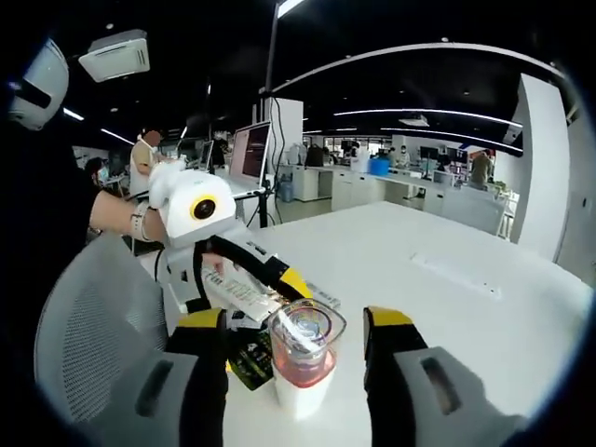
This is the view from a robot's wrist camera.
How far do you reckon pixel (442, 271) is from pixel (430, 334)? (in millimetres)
My estimate is 237 millimetres.
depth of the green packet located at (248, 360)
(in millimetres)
The depth is 211 millimetres.
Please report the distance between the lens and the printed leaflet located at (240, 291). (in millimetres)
It's about 327 millimetres away.
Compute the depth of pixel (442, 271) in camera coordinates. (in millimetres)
Roughly 395 millimetres.
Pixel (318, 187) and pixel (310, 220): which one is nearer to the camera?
Pixel (310, 220).
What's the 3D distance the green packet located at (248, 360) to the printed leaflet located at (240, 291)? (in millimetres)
It's about 137 millimetres.
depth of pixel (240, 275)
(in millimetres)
413 millimetres or so.
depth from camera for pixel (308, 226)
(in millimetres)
Looks like 700 millimetres.
